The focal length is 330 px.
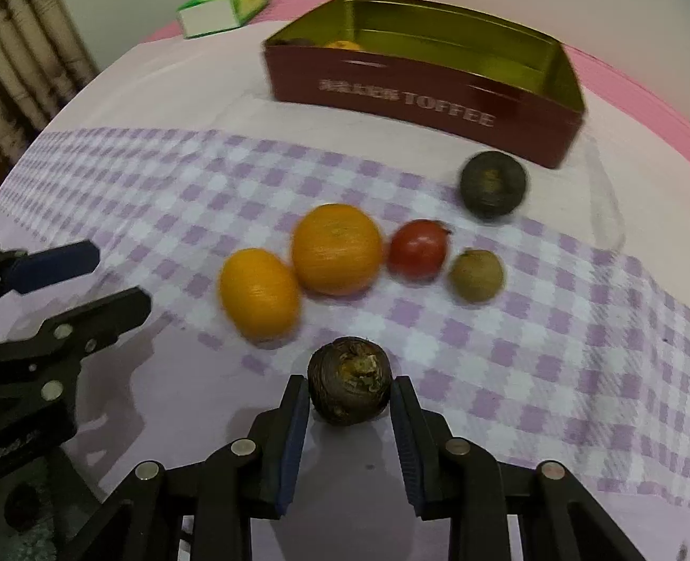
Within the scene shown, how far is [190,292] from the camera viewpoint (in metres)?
0.161

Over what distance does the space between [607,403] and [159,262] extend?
257 millimetres

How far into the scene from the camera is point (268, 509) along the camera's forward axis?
2.40 inches

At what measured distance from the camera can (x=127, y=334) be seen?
0.152m

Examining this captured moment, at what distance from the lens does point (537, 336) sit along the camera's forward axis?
140mm

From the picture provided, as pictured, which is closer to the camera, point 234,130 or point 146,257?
point 146,257

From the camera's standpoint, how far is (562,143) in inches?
6.58

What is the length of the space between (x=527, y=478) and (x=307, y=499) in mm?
93

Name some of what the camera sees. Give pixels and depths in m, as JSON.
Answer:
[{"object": "oval orange fruit", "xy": [259, 293], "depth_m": 0.124}, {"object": "counter", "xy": [589, 345], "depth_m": 0.135}]

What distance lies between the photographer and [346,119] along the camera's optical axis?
0.215 m

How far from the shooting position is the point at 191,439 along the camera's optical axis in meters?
0.128

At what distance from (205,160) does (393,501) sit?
0.235 metres

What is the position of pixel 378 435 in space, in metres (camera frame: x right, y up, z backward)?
(0.014, -0.066, -0.127)

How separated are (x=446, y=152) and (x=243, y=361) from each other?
17.4cm

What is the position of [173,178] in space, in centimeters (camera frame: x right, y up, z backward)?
(-12.2, 7.5, -20.3)

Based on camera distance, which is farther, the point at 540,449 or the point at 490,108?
the point at 490,108

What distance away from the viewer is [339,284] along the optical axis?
13.7cm

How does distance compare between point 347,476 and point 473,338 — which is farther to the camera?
point 473,338
